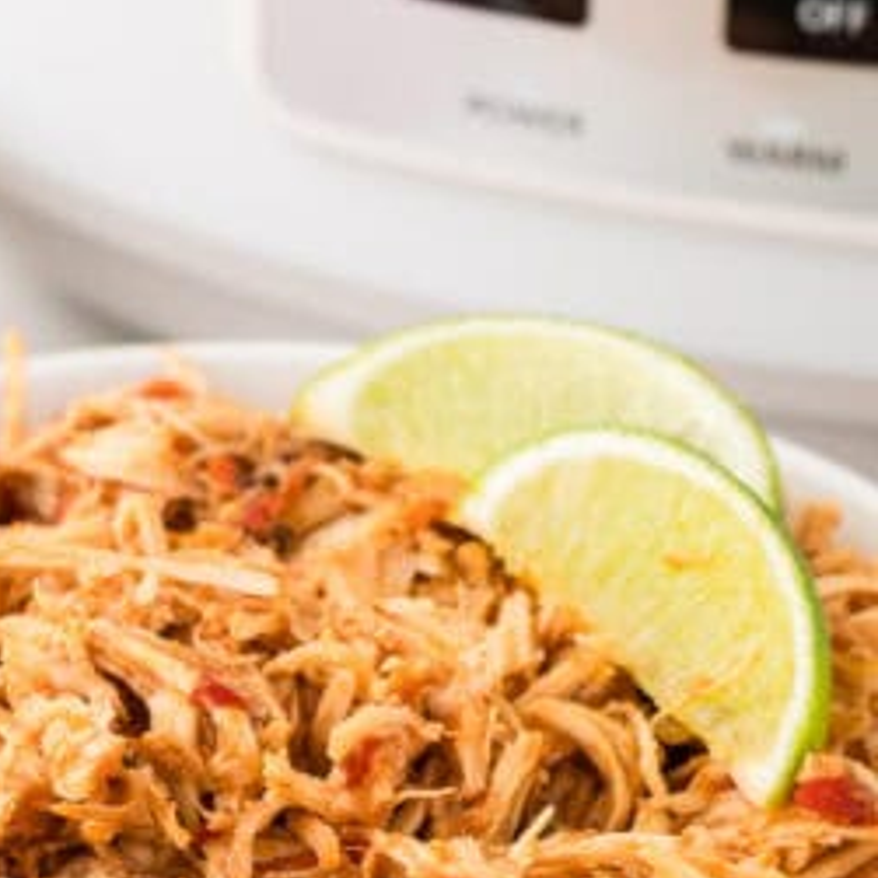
d(the lime slice at (522, 397), the point at (113, 229)) (cm)	11.8
the lime slice at (522, 397) depth estimate (cm)	57.3
depth to the point at (484, 449) (cm)	57.4
excess range of the point at (113, 229) relative to the point at (799, 767) (cm)	14.9
distance between the point at (484, 449) and the point at (439, 736) (cm)	5.3
